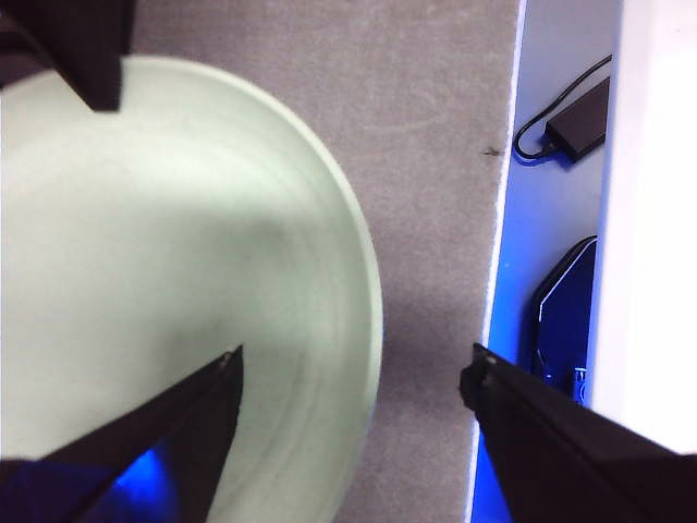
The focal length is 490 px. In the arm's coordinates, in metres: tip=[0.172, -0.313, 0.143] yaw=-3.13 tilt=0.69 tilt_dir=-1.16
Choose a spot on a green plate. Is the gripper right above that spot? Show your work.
Green plate: at (182, 228)
Spot straight below the gripper: (380, 367)
Offset right in the picture ≈ -0.080 m
Offset up in the picture ≈ 0.056 m
Picture right, in the arm's axes = (cos(yaw), sin(yaw)) = (cos(-3.13), sin(-3.13)) = (-1.000, -0.012)
Picture up, in the arm's axes = (-sin(yaw), cos(yaw)) = (0.012, -1.000)
Move = offset right × picture right + offset up × picture up = -0.080 × (-1.000, -0.012) + 0.056 × (0.012, -1.000) = (0.081, -0.055) m
Target = tip + move = (0.172, -0.313) + (0.081, -0.055) = (0.253, -0.368) m
Distance to move = √(0.081² + (-0.055)²) = 0.098 m
Lined up (within 0.02 m)? 0.098 ≥ 0.02, so no
